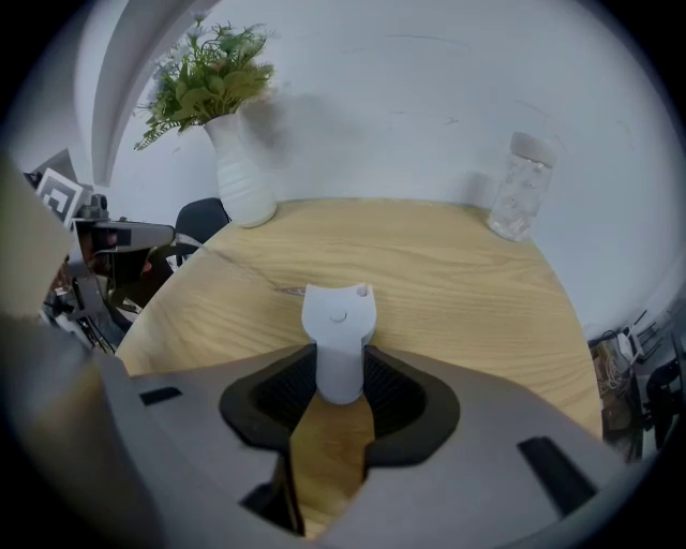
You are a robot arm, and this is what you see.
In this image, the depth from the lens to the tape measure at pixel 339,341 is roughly 10.6 cm.
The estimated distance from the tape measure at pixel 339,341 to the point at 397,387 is 5.2 cm.
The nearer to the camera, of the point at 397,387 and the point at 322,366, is the point at 397,387.
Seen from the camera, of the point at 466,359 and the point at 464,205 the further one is the point at 464,205.
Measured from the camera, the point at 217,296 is 16.6 cm away.
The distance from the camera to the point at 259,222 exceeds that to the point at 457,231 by 7.7 cm.
